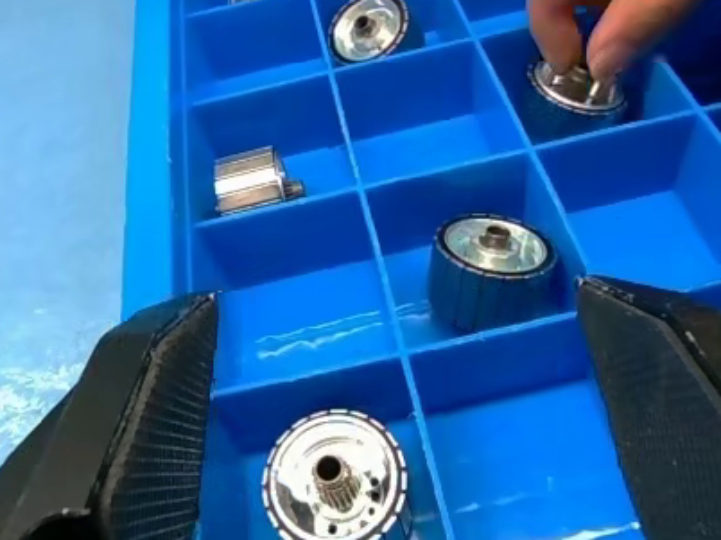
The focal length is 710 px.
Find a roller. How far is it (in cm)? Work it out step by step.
Pixel: (332, 492)
Edges: (264, 498), (408, 490)
Apparent size = √((408 - 264)² + (498 - 490)²) = 144 px
Physical size ≈ 3.4 cm
Distance = focal length × physical size / apparent size = 710 × 3.4 / 144 = 16.8 cm
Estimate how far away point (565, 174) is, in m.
0.216
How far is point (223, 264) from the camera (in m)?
0.222
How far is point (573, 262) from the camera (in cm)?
18.7
